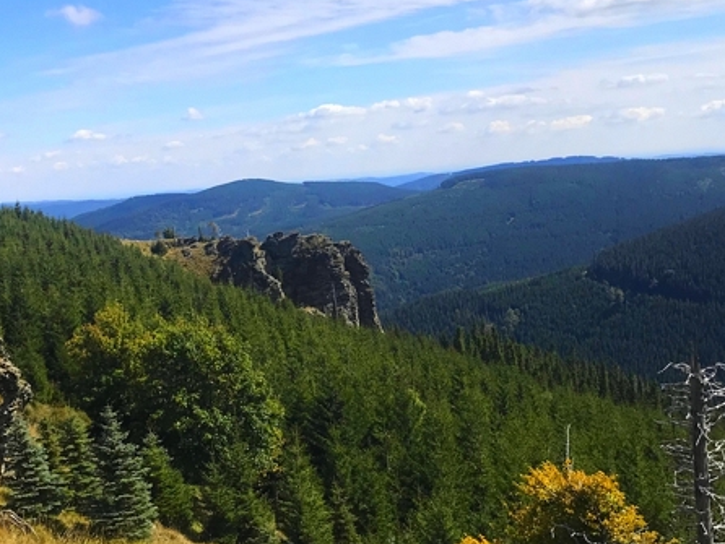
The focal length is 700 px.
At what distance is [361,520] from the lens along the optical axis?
45178 mm

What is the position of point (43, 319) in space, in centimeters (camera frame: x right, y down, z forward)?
(-2698, 405, 5682)

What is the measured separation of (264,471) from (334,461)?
678 cm

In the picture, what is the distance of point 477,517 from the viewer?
4753 centimetres

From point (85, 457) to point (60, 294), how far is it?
4252 centimetres

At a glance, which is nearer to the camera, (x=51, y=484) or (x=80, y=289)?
(x=51, y=484)

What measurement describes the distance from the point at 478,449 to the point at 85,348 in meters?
31.7

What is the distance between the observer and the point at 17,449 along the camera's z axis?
88.5 feet

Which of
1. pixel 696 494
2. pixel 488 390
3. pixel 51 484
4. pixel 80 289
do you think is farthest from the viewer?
pixel 488 390

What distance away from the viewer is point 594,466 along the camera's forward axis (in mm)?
59705

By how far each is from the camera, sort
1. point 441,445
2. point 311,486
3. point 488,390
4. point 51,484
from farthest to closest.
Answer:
point 488,390
point 441,445
point 311,486
point 51,484

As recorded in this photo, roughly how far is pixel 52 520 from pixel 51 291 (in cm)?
4493

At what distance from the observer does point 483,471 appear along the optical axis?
53.6 meters

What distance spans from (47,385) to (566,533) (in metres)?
42.2

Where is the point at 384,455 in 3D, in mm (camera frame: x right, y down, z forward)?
(1548, 14490, 55919)

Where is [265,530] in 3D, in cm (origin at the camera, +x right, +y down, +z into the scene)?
(-417, 1098, 2966)

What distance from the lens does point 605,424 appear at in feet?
252

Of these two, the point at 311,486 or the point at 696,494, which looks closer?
the point at 696,494

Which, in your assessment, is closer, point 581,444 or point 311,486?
point 311,486

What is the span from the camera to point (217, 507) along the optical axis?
3364 centimetres

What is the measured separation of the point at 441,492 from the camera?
1946 inches

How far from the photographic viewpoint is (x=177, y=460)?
4103 cm

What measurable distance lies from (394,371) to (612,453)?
70.0 feet
